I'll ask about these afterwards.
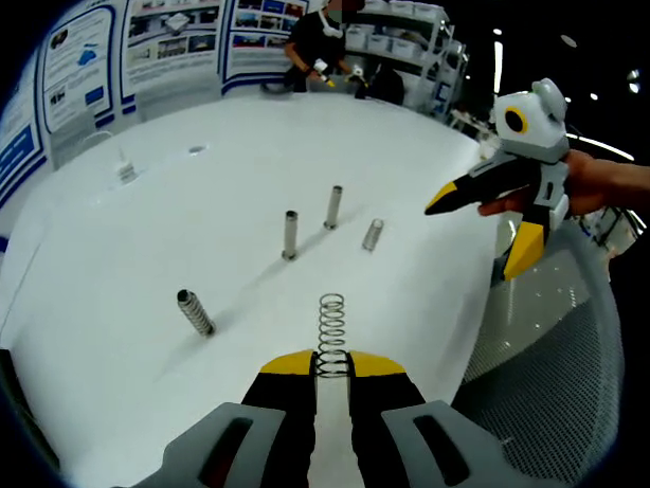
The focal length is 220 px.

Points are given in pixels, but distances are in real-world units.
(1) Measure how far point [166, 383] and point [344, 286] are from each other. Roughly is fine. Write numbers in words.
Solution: Twenty centimetres.
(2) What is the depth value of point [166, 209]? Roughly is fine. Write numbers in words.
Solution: Twenty-seven centimetres.
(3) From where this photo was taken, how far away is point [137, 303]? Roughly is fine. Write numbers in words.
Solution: Seventeen centimetres.
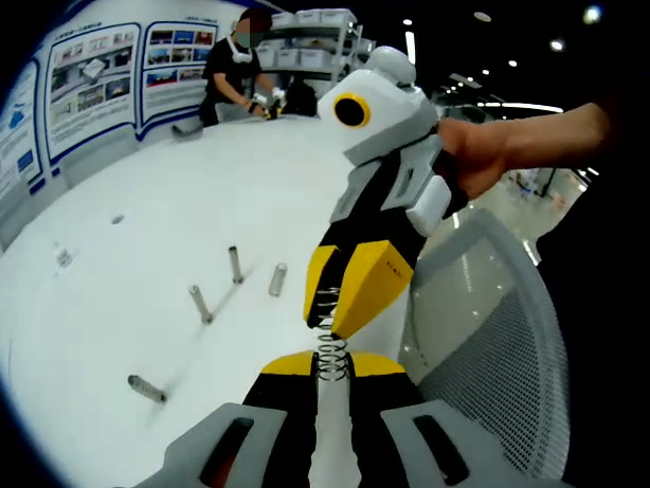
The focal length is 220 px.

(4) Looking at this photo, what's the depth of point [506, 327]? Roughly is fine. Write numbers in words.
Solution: Seventeen centimetres.
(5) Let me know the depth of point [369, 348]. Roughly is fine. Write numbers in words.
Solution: Twenty-four centimetres.
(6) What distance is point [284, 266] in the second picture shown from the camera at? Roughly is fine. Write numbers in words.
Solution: Thirty-two centimetres.
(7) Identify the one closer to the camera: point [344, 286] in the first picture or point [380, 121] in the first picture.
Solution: Point [344, 286] in the first picture.
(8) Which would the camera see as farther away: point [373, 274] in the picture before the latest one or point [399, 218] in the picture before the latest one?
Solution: Point [399, 218] in the picture before the latest one.
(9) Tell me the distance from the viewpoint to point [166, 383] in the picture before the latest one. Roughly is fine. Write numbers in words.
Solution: Thirteen centimetres.
